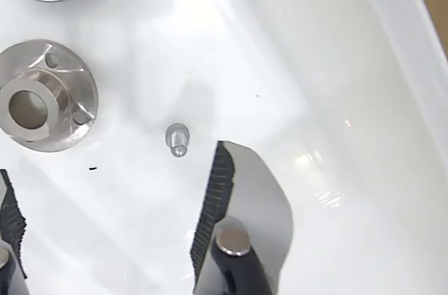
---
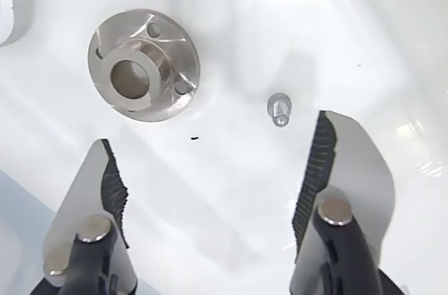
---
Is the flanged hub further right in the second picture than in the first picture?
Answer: yes
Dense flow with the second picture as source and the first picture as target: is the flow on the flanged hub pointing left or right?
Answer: left
